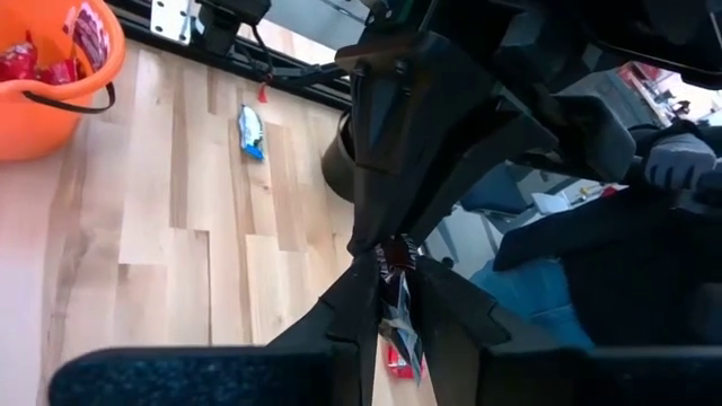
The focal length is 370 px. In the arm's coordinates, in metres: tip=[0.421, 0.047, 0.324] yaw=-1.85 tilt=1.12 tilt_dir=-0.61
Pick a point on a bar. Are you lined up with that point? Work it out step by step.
Bar: at (397, 303)
Where the gripper would land if lowered vertically: below the picture
Offset right in the picture ≈ -0.006 m
Offset up in the picture ≈ -0.015 m, ignoring height (the point only appears above the landing spot because of the viewpoint)
Picture right, in the arm's axes = (cos(yaw), sin(yaw)) = (cos(-1.85), sin(-1.85)) = (-0.276, -0.961)
Picture up, in the arm's axes = (-sin(yaw), cos(yaw)) = (0.961, -0.276)
Move = offset right × picture right + offset up × picture up = -0.006 × (-0.276, -0.961) + (-0.015) × (0.961, -0.276) = (-0.013, 0.010) m
Goal = tip + move = (0.421, 0.047) + (-0.013, 0.010) = (0.408, 0.057) m
Length of the move = √((-0.013)² + 0.010²) = 0.016 m
Lined up (within 0.02 m)? 0.016 < 0.02, so yes
